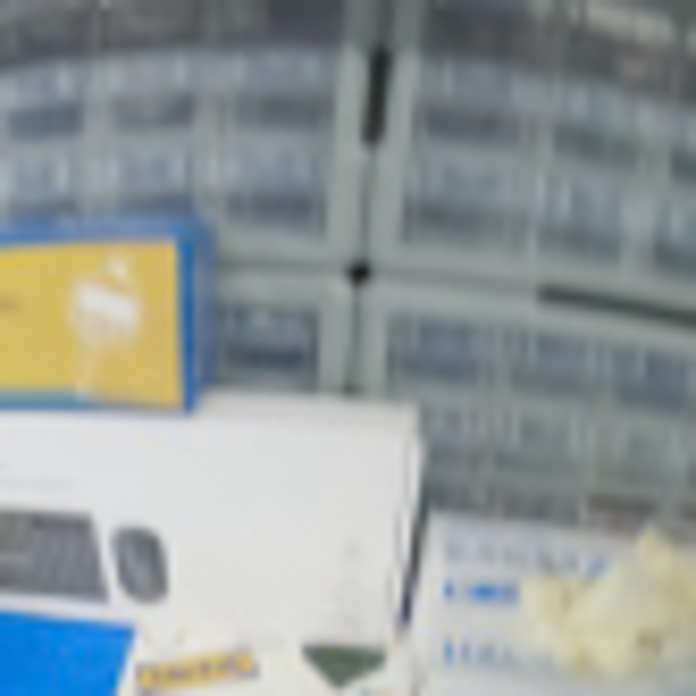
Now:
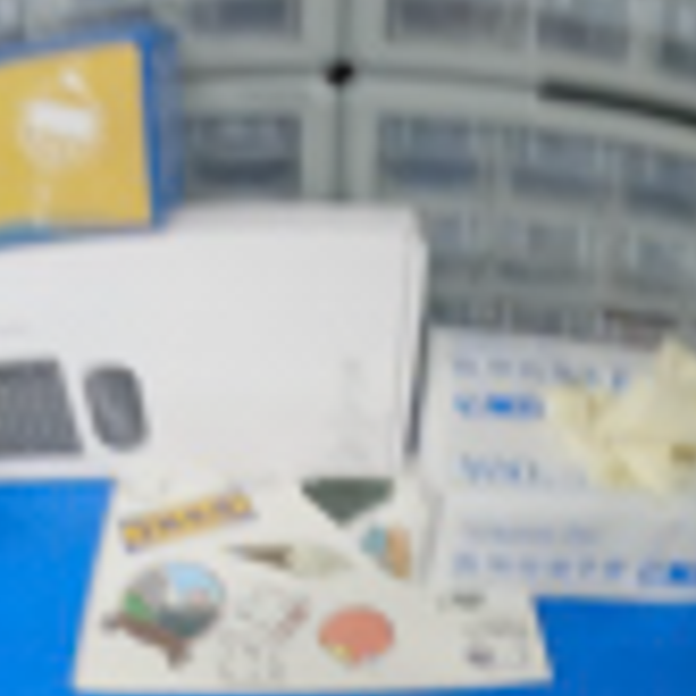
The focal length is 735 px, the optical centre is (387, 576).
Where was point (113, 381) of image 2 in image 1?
[139, 542]
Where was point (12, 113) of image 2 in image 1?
[64, 290]
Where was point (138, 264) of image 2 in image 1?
[168, 442]
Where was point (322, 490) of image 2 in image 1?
[321, 655]
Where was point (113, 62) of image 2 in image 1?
[155, 259]
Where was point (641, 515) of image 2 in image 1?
[604, 695]
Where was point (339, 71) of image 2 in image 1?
[358, 271]
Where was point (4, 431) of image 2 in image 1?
[36, 571]
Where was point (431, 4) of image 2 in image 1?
[444, 209]
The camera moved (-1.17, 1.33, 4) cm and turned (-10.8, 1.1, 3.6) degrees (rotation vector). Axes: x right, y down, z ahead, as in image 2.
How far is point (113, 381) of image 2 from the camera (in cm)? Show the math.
Match in image 1: (139, 542)
Lens distortion: too large to triangulate
Estimated depth ≈ 32.8 cm
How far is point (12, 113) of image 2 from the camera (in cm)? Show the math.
Match in image 1: (64, 290)
Lens distortion: too large to triangulate
Estimated depth ≈ 22.0 cm
